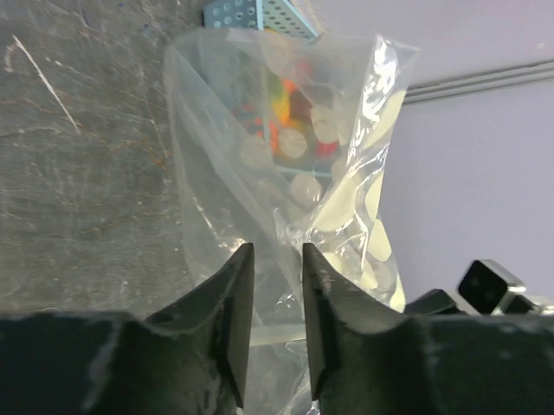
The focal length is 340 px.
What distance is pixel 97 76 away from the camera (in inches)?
10.61

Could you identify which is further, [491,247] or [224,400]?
[491,247]

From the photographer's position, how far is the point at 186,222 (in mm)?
351

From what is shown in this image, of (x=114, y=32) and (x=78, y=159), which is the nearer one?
(x=78, y=159)

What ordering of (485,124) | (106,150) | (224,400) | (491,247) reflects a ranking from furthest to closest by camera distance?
(485,124), (491,247), (106,150), (224,400)

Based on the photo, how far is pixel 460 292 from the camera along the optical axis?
1.076 feet

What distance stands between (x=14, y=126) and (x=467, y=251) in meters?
0.831

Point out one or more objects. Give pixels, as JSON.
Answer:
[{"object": "zipper strip", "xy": [277, 332]}]

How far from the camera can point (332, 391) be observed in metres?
0.066

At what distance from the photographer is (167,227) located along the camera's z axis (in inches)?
12.93

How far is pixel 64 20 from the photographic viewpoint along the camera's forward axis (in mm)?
248

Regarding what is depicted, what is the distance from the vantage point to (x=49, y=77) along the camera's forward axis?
0.237m

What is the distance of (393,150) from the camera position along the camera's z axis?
91.1cm

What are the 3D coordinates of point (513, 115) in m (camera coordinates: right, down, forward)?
(0.554, -0.219, 0.799)

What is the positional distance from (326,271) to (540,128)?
89.8 centimetres

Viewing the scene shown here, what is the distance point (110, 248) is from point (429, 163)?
0.795 m

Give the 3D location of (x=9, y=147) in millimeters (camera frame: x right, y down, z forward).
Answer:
(-174, -38, 212)

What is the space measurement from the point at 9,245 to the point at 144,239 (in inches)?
4.13
